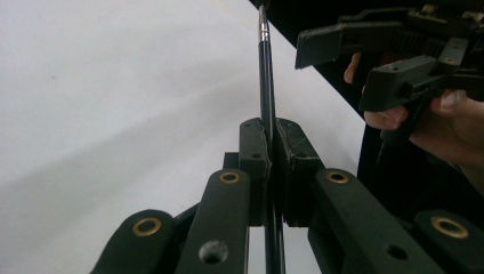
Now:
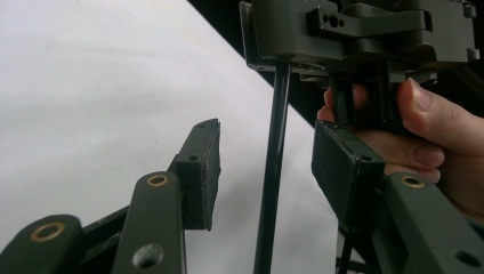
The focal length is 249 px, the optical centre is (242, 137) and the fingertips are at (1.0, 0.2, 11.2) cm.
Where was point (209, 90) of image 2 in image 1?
[239, 58]
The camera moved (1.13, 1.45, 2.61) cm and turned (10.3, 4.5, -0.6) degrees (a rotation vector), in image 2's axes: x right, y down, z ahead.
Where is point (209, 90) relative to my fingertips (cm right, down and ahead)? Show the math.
Match in image 1: (239, 58)
Lens distortion: small
Without the rotation = (239, 58) rotated by (-10.3, -4.5, 0.6) degrees = (220, 105)
Parallax in y = 105 − 90 = 15 px
Pixels from centre = 105 − 137 = -32 px
Depth = (focal length × move down − pixels from centre × move ahead) / parallax = (249 × 1.45 − (-32) × 2.61) / 15 = (361.05 − (-83.52)) / 15 = 444.57 / 15 = 29.6 cm
Right of the camera = (x − centre x) × depth / focal length = (209 − 242) × 29.6 / 249 = -3.9 cm
Down from the camera = (y − centre y) × depth / focal length = (90 − 137) × 29.6 / 249 = -5.6 cm
From the fingertips = (right, down, depth) − fingertips = (-3.9, -5.6, 29.6) − (1.0, 0.2, 11.2) = (-4.9, -5.8, 18.4) cm
Is that point where the fingertips would close? no
